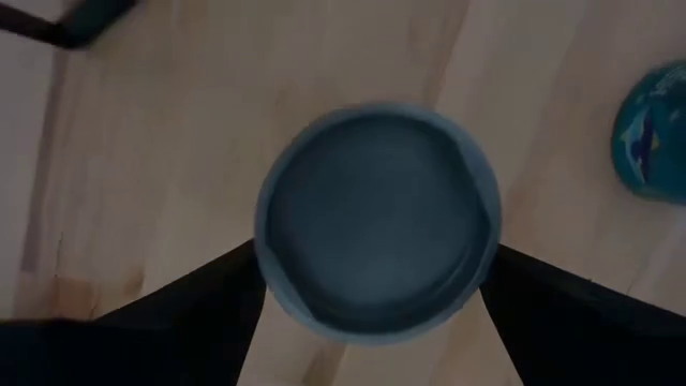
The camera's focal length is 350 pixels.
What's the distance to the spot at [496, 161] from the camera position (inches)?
approx. 5.8 in
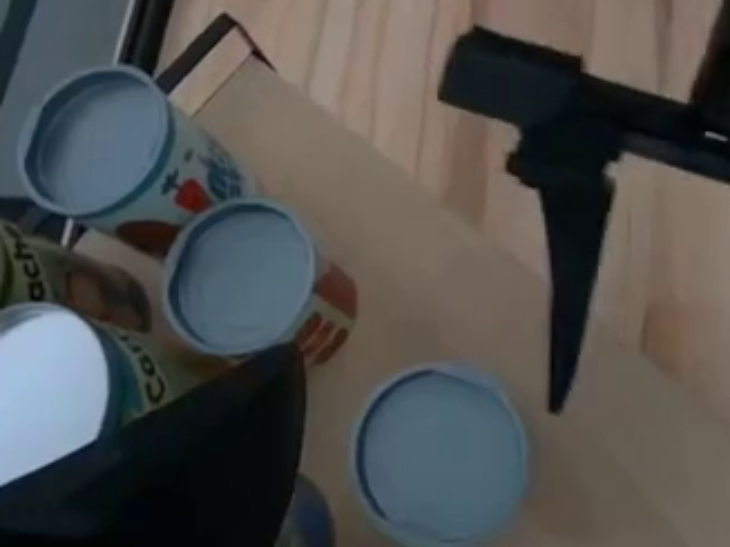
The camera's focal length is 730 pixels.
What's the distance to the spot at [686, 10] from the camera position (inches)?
approx. 18.8 in
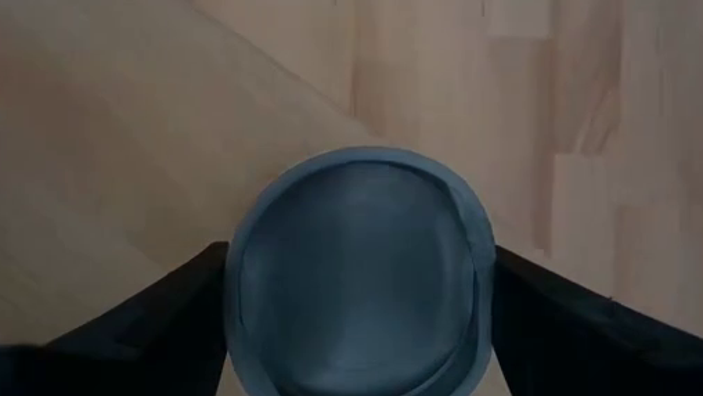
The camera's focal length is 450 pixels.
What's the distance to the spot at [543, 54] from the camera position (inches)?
approx. 12.2 in
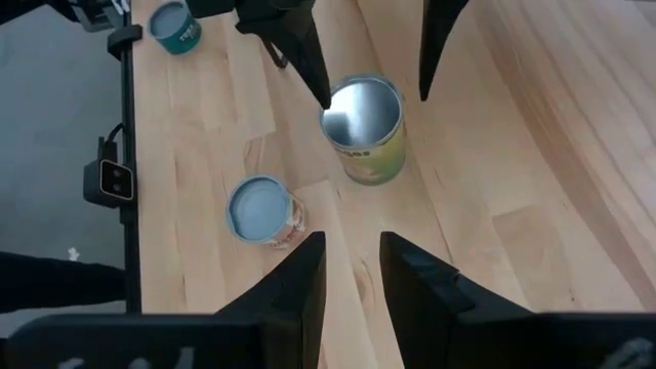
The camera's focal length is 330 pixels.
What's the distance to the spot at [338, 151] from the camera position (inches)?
approx. 10.6 in
